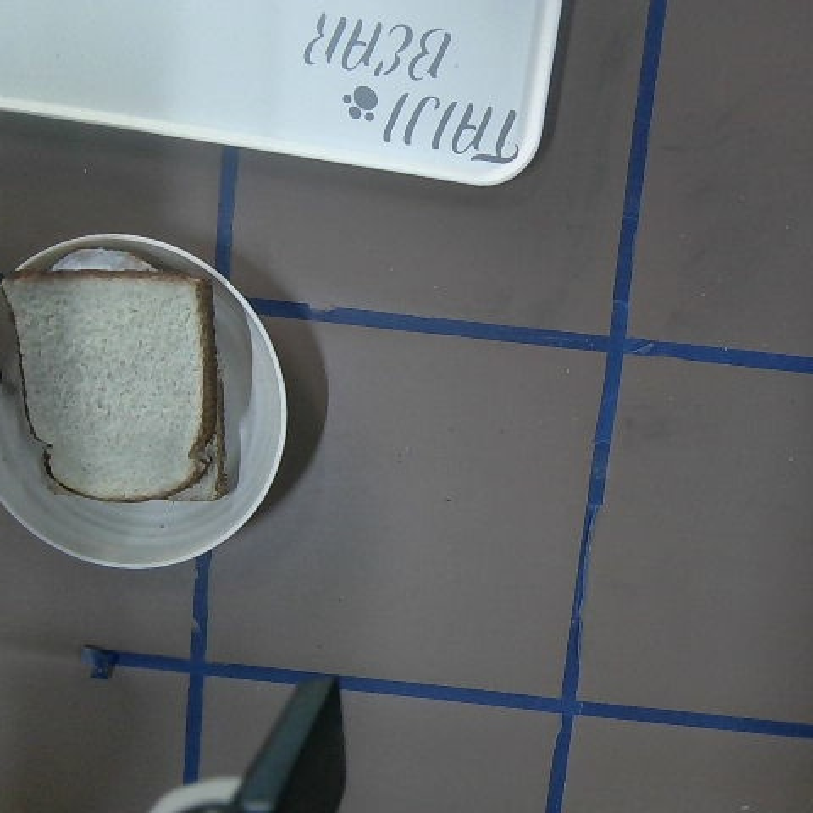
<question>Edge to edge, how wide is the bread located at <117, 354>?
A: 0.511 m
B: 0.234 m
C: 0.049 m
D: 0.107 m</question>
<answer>D</answer>
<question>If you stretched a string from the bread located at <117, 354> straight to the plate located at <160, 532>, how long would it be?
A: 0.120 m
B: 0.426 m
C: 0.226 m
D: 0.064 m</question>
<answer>A</answer>
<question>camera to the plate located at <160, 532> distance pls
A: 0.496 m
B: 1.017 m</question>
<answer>A</answer>
